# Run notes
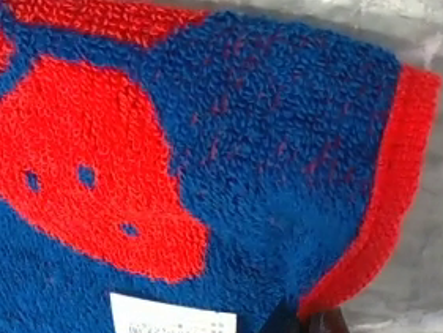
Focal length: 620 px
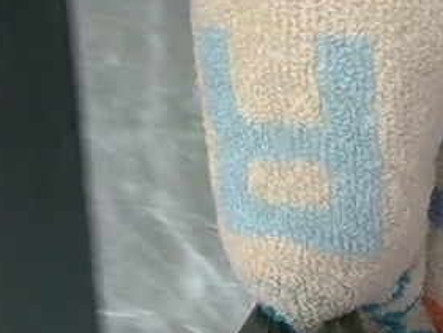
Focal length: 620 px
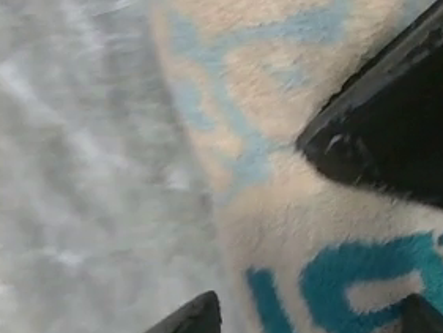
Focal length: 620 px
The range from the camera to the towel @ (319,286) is 14cm.
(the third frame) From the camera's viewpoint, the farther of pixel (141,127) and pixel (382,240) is pixel (141,127).
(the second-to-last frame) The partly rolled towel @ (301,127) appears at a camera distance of 11cm.
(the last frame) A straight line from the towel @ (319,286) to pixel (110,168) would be 8cm long.
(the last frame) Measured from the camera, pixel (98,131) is 18cm away.
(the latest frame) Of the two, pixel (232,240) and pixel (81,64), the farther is pixel (81,64).
